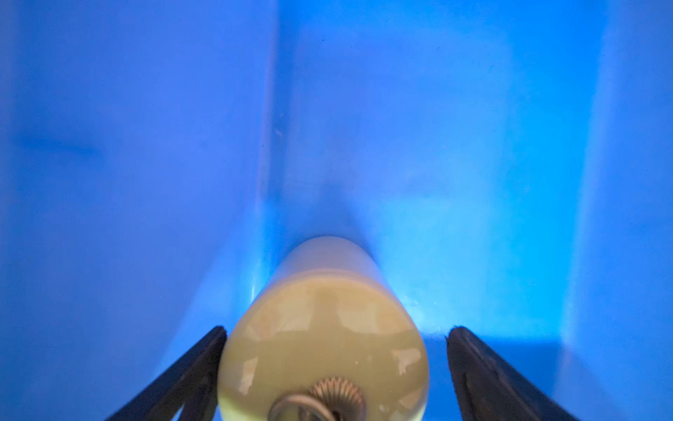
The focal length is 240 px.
How far back is pixel [85, 124] relative to pixel [212, 367], as seen by the camera? 79 mm
If you measured straight from pixel [257, 278] to pixel [85, 124] with a ruler, what would you get? 155 mm
Checking: how far is pixel [601, 153] from my camera right now? 168 mm
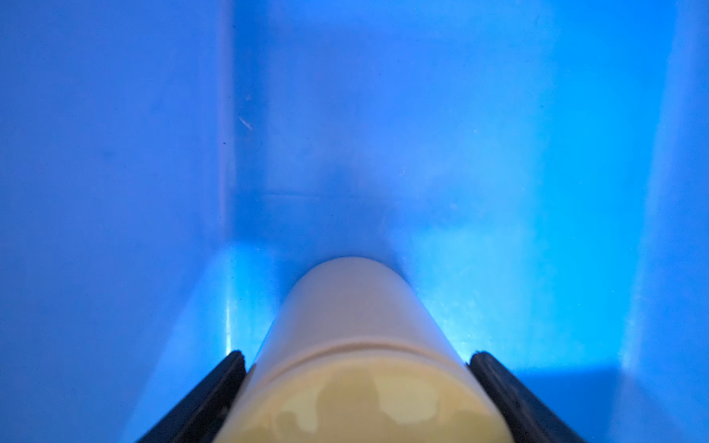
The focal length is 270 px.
If you measured straight from pixel [487, 401] to pixel [621, 174] with a ruler, what would you get? 161 mm
Checking: how far is pixel [487, 401] from my camera right now? 65 mm
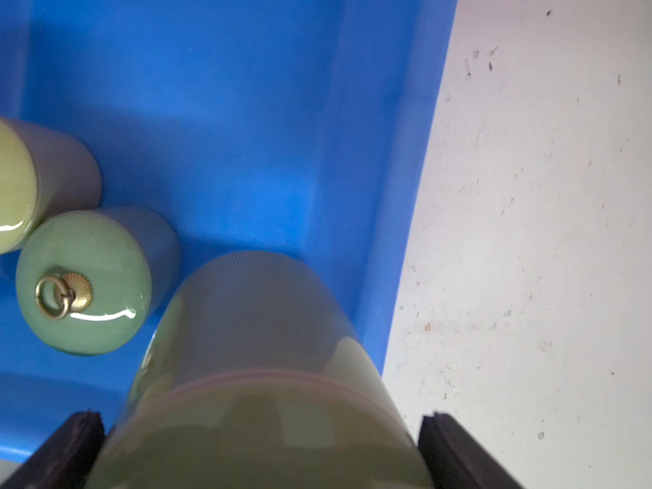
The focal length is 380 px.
If you measured straight from pixel [302, 52] to pixel [627, 17] with a ruler, what would you get? 244 mm
Checking: how far is pixel [581, 154] from my camera right now? 320 mm
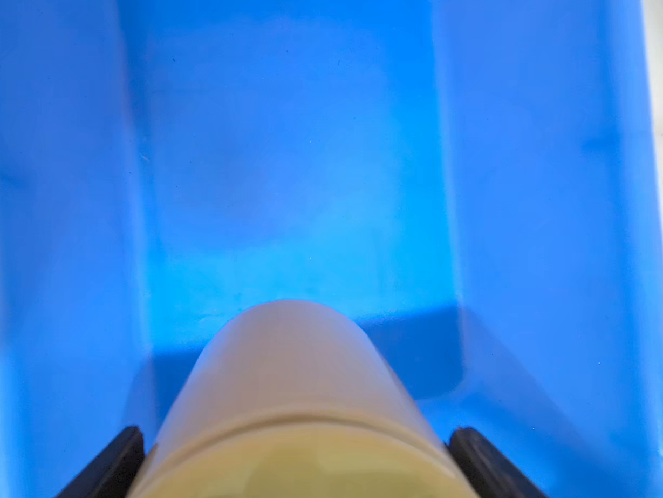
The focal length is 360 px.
If you measured straight from pixel [652, 359] to pixel [438, 49] with a ruler, what would you get? 233 mm
Checking: how far is pixel [444, 278] from my camera right now? 300 mm
